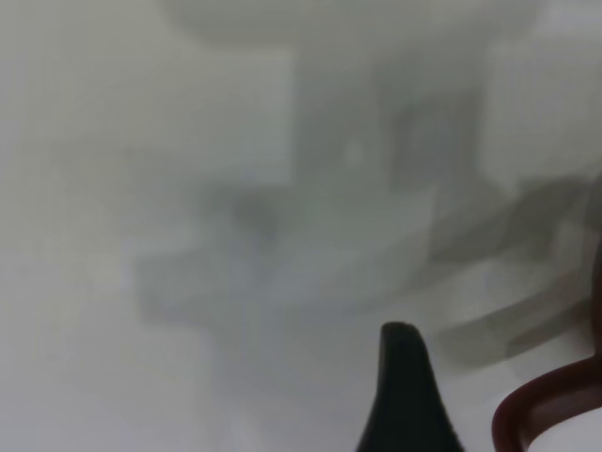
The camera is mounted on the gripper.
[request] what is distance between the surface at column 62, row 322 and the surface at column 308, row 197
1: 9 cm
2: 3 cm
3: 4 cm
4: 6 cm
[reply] 1
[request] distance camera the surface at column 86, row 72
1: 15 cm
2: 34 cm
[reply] 1
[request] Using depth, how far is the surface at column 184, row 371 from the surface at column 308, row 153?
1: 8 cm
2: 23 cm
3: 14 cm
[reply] 1
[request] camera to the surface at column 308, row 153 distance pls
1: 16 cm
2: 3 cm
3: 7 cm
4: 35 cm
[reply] 1
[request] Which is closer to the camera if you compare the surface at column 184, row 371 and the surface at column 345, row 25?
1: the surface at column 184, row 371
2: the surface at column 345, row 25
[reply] 2
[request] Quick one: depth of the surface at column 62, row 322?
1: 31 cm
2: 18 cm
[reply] 2
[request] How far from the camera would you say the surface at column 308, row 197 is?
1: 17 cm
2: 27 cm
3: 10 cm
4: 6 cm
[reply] 1
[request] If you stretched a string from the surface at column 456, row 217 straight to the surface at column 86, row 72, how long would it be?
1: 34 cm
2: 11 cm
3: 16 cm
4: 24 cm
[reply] 2
